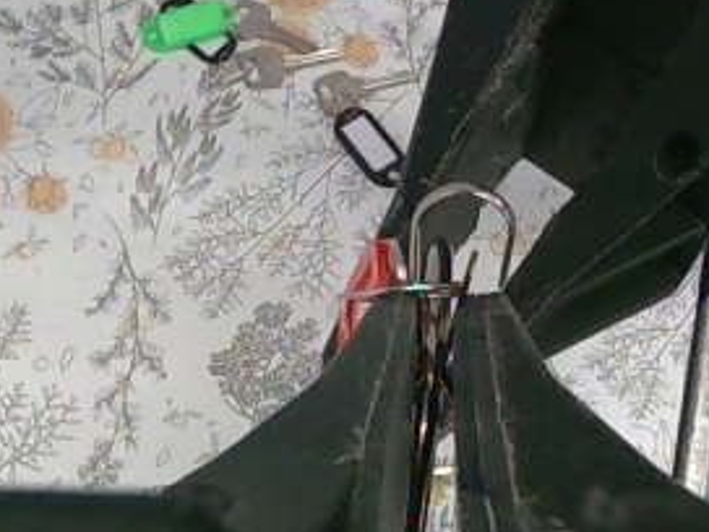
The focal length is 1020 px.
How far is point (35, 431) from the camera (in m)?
0.432
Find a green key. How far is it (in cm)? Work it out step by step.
Pixel: (202, 22)
Endpoints: (141, 37), (234, 14)
Size in pixels = sqrt((234 - 141)^2 + (37 - 14)^2) = 96 px
Real size: about 4.9 cm
Depth = focal length * real size / size in pixels = 1020 * 4.9 / 96 = 52.1 cm
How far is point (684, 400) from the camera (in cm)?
48.0
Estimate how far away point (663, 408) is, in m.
0.473
